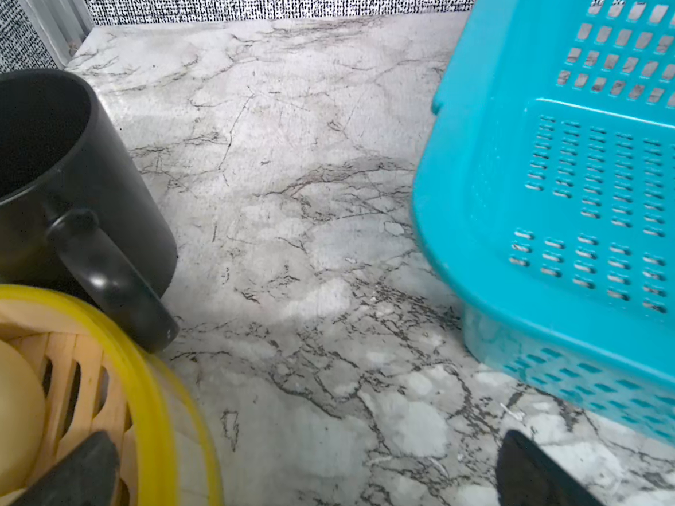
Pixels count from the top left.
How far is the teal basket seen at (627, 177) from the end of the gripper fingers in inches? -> ~9.9 inches.
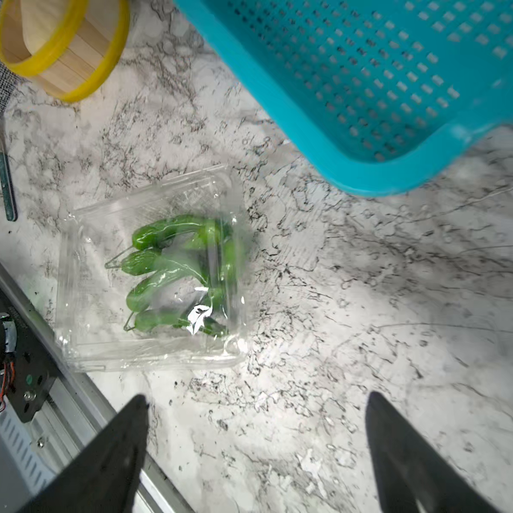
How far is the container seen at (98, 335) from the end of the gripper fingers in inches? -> ~10.9 inches.
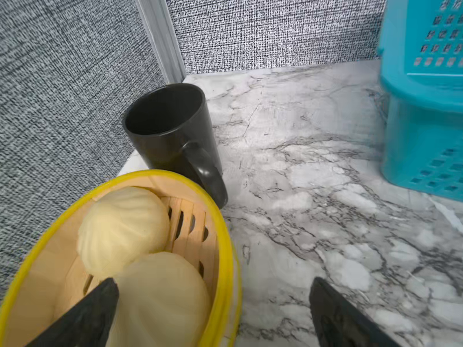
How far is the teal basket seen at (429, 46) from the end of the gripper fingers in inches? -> ~15.0 inches.
